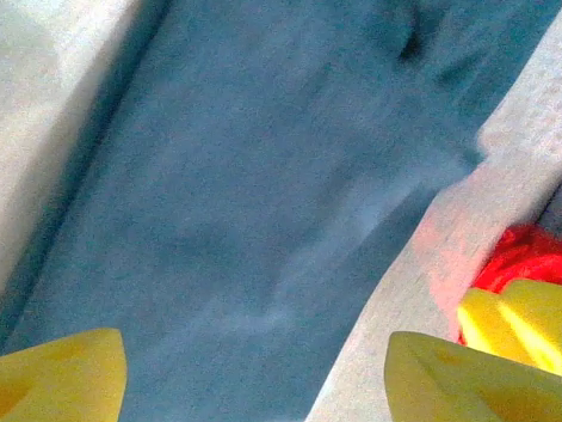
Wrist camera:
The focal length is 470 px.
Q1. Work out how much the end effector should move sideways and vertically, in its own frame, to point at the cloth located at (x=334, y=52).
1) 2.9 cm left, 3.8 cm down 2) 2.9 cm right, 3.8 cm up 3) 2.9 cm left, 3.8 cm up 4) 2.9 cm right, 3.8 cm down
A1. 2

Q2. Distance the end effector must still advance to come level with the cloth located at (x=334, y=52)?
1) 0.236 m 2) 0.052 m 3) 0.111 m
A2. 3

